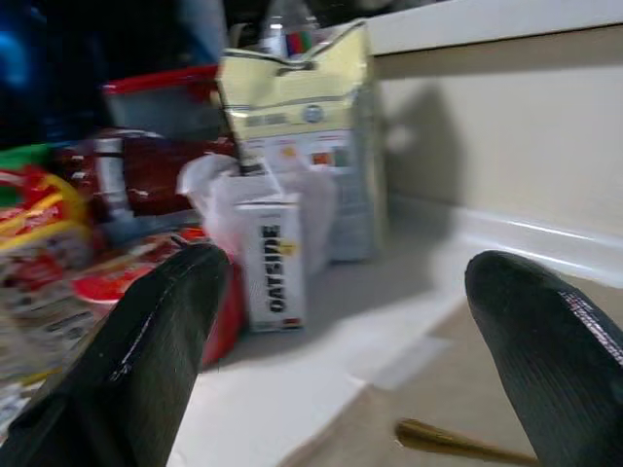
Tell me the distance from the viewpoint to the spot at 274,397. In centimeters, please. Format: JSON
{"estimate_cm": 27.7}
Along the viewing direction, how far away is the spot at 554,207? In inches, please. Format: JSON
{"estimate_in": 14.7}
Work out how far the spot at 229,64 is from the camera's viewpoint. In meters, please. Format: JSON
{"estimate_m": 0.408}
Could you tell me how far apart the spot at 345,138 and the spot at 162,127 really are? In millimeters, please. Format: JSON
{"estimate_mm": 207}
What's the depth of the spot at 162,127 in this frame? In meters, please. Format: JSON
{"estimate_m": 0.429}
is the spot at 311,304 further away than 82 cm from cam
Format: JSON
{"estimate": false}
